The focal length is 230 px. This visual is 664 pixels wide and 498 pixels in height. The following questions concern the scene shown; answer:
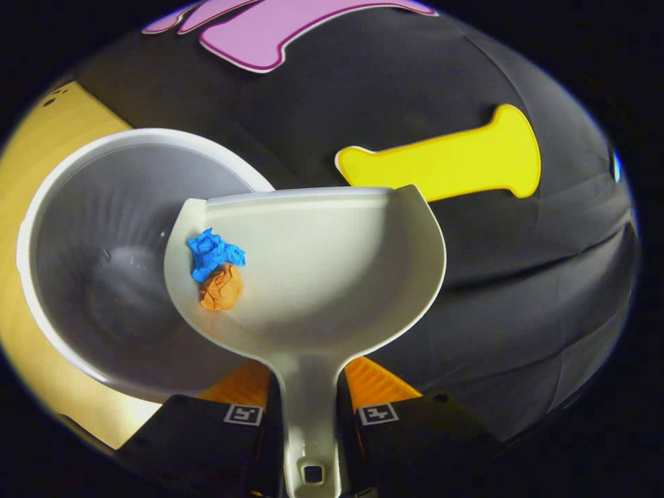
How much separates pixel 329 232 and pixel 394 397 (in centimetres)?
13.2

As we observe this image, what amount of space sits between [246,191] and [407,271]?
15.0 centimetres

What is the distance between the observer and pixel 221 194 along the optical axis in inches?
6.84

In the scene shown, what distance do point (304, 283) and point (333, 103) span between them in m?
0.412

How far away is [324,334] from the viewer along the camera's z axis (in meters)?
0.137

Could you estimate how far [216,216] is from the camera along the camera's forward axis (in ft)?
0.542

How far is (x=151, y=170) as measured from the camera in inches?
5.30

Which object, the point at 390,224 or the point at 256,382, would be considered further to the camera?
the point at 390,224

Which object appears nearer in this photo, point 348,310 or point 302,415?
point 302,415

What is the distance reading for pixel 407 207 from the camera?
174mm

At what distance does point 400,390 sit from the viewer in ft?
0.272

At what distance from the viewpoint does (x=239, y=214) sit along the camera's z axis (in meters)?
0.167

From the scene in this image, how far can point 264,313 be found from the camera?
0.143 meters

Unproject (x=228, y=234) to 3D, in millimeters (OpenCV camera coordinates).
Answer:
(-82, -13, 163)

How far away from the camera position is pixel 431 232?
15.3cm

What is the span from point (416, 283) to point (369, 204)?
3.14 inches

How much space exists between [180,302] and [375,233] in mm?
150

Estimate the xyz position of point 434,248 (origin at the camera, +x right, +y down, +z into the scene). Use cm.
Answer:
(7.4, -0.1, 14.8)

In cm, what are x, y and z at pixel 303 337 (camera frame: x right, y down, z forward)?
(-1.7, 6.6, 13.4)

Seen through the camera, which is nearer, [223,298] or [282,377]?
[282,377]

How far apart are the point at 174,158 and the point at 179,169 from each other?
14 millimetres
